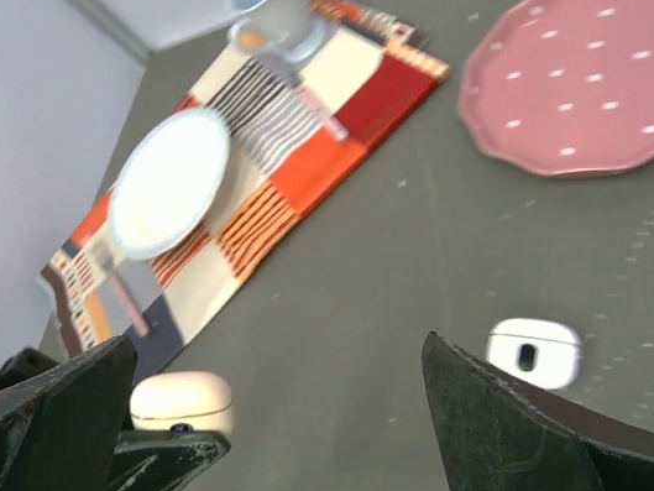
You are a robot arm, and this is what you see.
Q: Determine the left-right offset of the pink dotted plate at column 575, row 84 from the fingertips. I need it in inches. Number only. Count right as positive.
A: +9.0
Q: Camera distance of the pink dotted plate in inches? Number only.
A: 14.8
